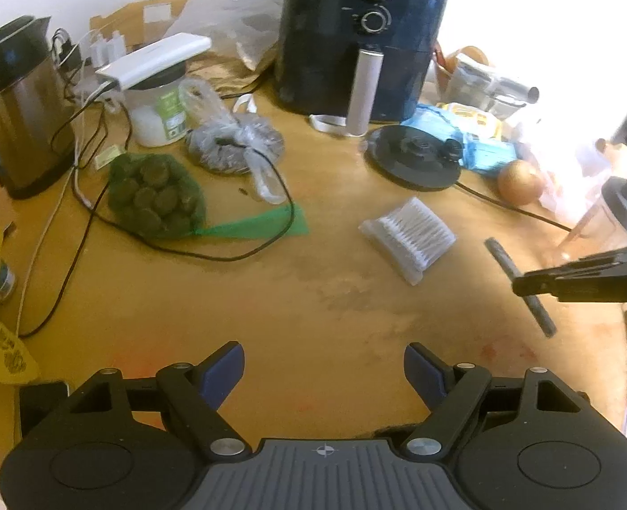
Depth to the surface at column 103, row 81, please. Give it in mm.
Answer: Depth: 326 mm.
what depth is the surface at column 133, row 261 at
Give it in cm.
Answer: Maybe 33.4 cm.
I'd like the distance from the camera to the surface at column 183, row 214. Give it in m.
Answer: Looks like 0.346 m.
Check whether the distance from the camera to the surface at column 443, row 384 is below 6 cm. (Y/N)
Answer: N
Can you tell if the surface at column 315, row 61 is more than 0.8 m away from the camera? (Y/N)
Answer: N
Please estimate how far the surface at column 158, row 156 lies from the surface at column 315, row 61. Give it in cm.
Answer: ~26.8 cm
